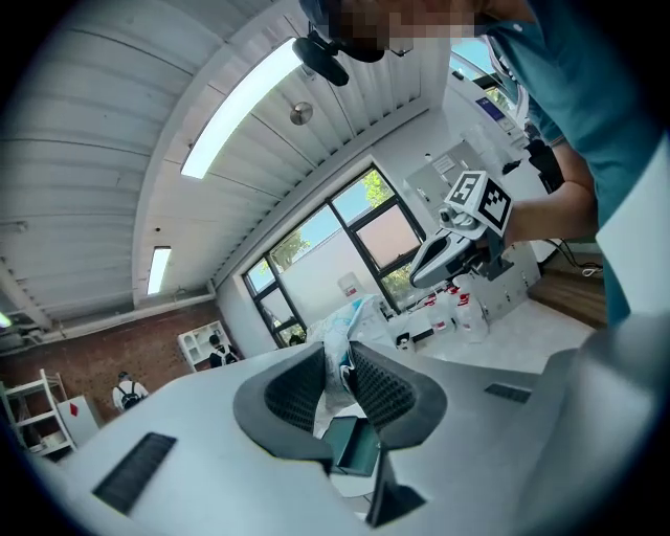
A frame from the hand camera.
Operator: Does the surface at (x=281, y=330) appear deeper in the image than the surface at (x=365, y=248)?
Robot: yep
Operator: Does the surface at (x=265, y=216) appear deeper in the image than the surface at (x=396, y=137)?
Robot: yep
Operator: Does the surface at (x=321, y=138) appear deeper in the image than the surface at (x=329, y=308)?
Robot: nope
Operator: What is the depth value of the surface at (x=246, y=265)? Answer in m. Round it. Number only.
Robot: 3.2
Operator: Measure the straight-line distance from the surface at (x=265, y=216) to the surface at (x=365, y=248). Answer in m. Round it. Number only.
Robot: 1.9
